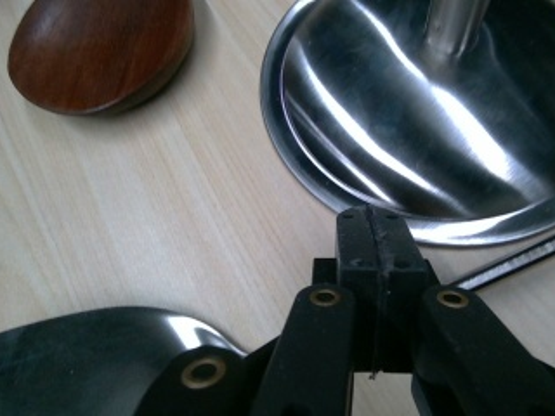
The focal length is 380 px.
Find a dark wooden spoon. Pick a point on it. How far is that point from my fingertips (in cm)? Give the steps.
Where the fingertips would meet: pixel (358, 237), depth ≈ 11.2 cm
Dark wooden spoon: pixel (97, 52), depth ≈ 15.4 cm
Ahead = object depth − fingertip depth = 15.4 − 11.2 = 4.2 cm
Right of the fingertips ≈ -10.4 cm
Down from the fingertips ≈ -7.3 cm
Straight-line distance = √(ahead² + right² + down²) = √(4.2² + (-10.4)² + (-7.3)²) = 13.4 cm
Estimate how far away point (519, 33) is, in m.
0.143
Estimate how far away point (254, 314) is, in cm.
12.6
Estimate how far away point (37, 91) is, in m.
0.148
